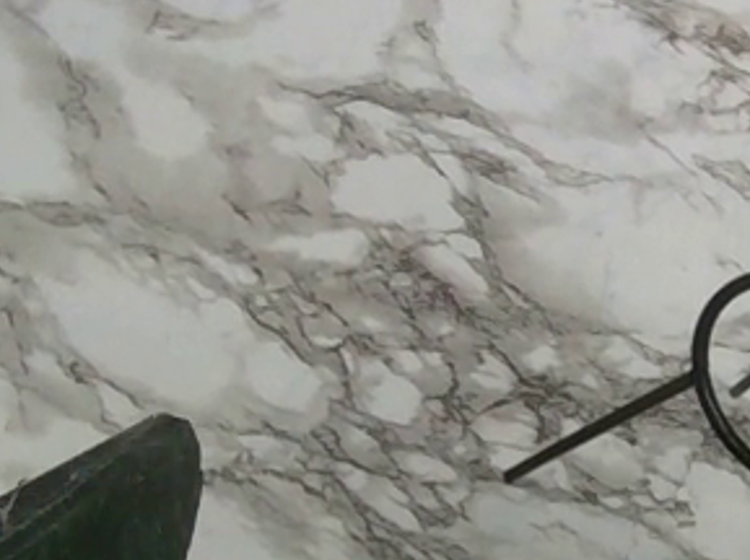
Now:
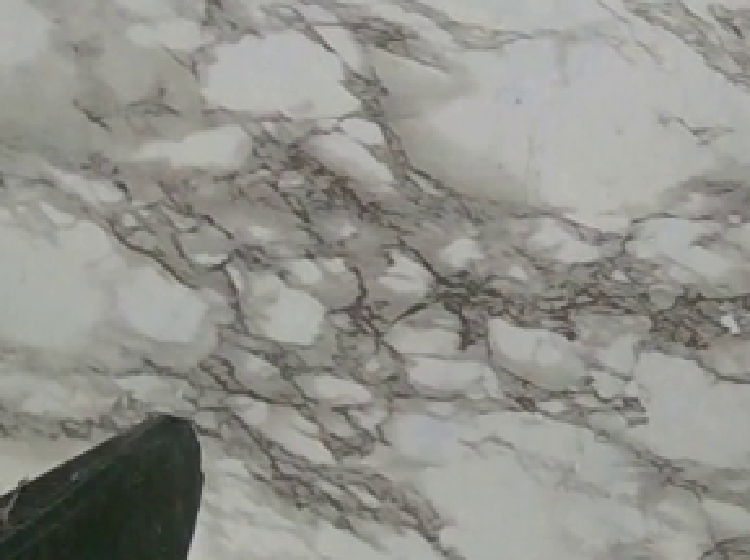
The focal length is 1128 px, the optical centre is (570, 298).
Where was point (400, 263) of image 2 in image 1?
[489, 362]
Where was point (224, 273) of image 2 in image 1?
[338, 355]
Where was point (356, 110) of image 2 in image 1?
[460, 227]
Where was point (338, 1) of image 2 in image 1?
[451, 133]
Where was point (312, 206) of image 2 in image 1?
[417, 305]
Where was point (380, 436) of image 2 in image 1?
[461, 512]
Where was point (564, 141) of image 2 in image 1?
[636, 271]
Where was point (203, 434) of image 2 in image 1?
[309, 493]
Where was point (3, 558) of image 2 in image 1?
on the gripper
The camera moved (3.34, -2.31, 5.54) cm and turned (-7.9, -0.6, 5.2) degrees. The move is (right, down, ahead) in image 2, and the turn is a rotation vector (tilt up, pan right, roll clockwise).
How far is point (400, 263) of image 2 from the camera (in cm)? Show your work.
In image 1: (489, 362)
Lens distortion: small
With the camera's turn undone = (489, 362) rotated by (7.9, 0.6, -5.2) degrees = (500, 213)
Disparity in x = 500 - 400 = 100 px
Pixels from centre = 500 - 570 = -70 px
Depth = (focal length * move right - pixels from centre * move ahead) / disparity = (1128 * 3.34 - (-70) * 5.54) / 100 = (3767.52 - (-387.8)) / 100 = 4155.32 / 100 = 41.6 cm
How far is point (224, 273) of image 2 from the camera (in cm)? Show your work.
In image 1: (338, 355)
Lens distortion: small
With the camera's turn undone = (338, 355) rotated by (7.9, 0.6, -5.2) degrees = (349, 220)
Disparity in x = 349 - 224 = 125 px
Pixels from centre = 349 - 570 = -221 px
Depth = (focal length * move right - pixels from centre * move ahead) / disparity = (1128 * 3.34 - (-221) * 5.54) / 125 = (3767.52 - (-1224.34)) / 125 = 4991.86 / 125 = 39.9 cm
